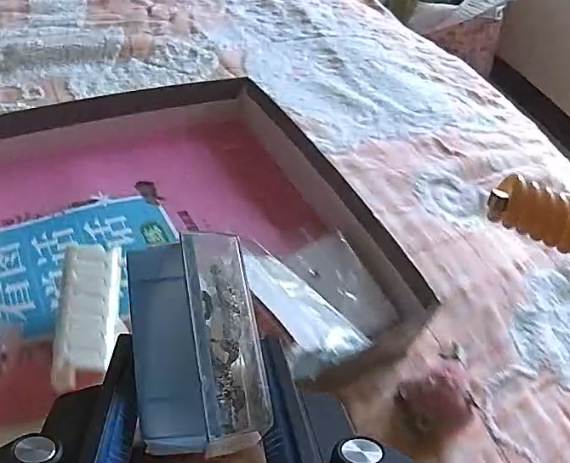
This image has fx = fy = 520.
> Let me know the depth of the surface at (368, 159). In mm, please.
409 mm.
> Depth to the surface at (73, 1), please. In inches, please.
20.3 in.
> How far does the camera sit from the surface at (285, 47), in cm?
52.9 cm.
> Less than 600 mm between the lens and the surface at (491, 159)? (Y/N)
Y.
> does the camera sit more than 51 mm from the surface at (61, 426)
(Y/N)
Y.
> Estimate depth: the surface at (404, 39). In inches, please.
24.3 in.
